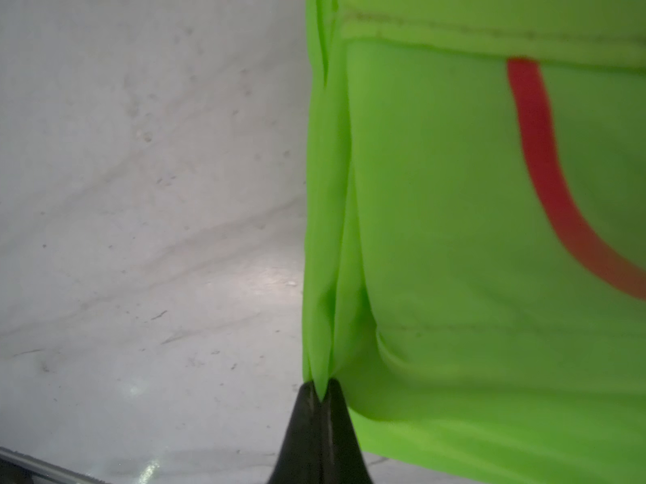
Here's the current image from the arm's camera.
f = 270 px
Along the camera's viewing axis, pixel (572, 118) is 8 centimetres out.
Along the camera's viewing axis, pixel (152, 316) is 15 centimetres out.
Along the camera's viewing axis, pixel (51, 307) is 17 centimetres out.
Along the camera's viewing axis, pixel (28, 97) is 12 centimetres out.
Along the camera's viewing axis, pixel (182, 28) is 10 centimetres out.
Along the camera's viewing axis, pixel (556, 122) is 8 centimetres out.
